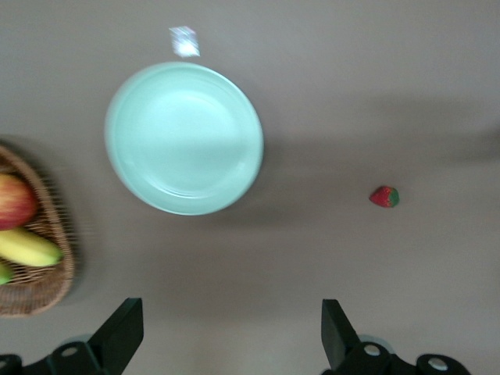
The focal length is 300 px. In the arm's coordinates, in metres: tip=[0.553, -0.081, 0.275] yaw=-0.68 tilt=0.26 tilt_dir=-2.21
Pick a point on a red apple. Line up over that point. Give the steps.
Red apple: pixel (13, 202)
Spot straight below the gripper: (241, 170)
Offset right in the picture ≈ -0.290 m
Offset up in the picture ≈ -0.022 m
Picture right, in the arm's axes = (cos(yaw), sin(yaw)) = (cos(-0.68), sin(-0.68)) = (0.778, -0.629)
Picture up, in the arm's axes = (-sin(yaw), cos(yaw)) = (0.629, 0.778)
Move = offset right × picture right + offset up × picture up = -0.290 × (0.778, -0.629) + (-0.022) × (0.629, 0.778) = (-0.239, 0.165) m
New position = tip + move = (0.553, -0.081) + (-0.239, 0.165) = (0.314, 0.084) m
Distance to move = √((-0.239)² + 0.165²) = 0.290 m
Lined up to begin with (within 0.02 m)? 0.290 ≥ 0.02, so no
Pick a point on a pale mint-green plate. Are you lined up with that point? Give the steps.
Pale mint-green plate: pixel (183, 136)
Spot straight below the gripper: (241, 170)
Offset right in the picture ≈ -0.078 m
Offset up in the picture ≈ 0.047 m
Picture right, in the arm's axes = (cos(yaw), sin(yaw)) = (cos(-0.68), sin(-0.68)) = (0.778, -0.629)
Picture up, in the arm's axes = (-sin(yaw), cos(yaw)) = (0.629, 0.778)
Move = offset right × picture right + offset up × picture up = -0.078 × (0.778, -0.629) + 0.047 × (0.629, 0.778) = (-0.031, 0.086) m
New position = tip + move = (0.553, -0.081) + (-0.031, 0.086) = (0.522, 0.005) m
Distance to move = √((-0.031)² + 0.086²) = 0.091 m
Lined up (within 0.02 m)? 0.091 ≥ 0.02, so no
